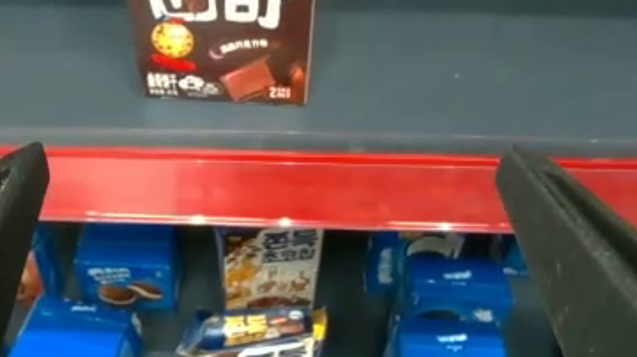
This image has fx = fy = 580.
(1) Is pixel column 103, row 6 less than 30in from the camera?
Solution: Yes
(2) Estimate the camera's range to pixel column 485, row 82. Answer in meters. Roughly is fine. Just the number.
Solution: 0.34
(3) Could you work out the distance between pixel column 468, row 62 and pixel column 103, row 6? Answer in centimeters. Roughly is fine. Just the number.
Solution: 23
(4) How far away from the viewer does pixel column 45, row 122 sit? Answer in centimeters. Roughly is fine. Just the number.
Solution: 28
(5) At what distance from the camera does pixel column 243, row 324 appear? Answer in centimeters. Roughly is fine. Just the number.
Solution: 50
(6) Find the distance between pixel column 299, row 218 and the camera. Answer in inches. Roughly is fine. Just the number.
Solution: 12
